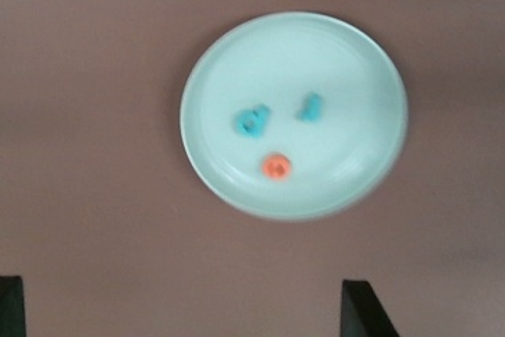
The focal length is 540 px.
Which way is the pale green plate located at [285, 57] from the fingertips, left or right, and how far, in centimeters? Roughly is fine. 7 centimeters right, approximately.
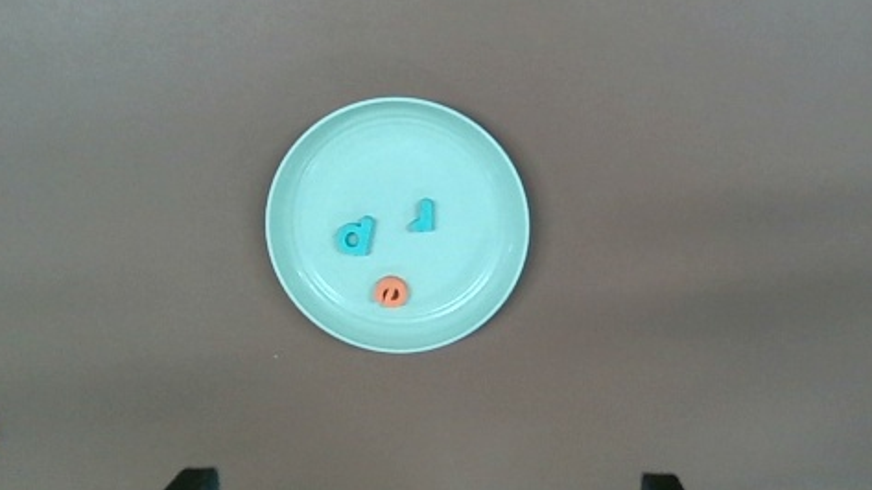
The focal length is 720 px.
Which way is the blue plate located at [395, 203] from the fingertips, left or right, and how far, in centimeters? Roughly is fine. 5 centimeters left, approximately.
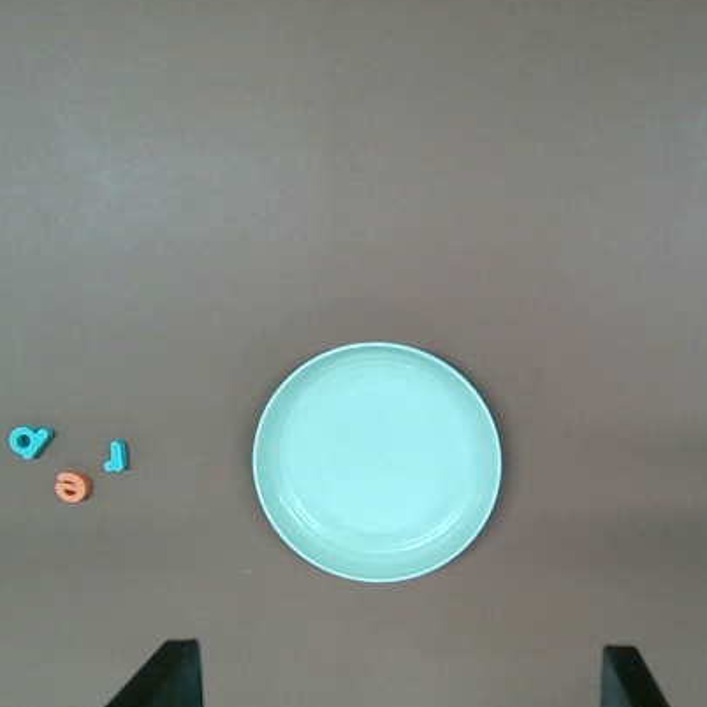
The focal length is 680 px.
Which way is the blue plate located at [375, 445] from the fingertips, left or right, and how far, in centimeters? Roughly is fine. 5 centimeters left, approximately.
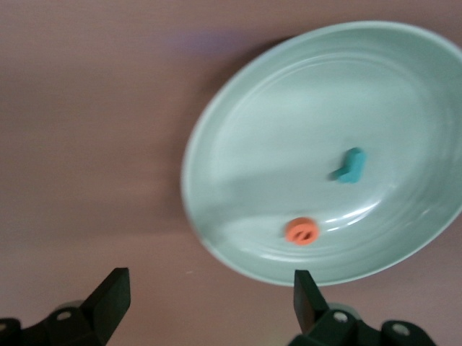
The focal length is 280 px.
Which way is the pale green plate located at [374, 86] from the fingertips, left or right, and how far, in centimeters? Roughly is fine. 10 centimeters right, approximately.
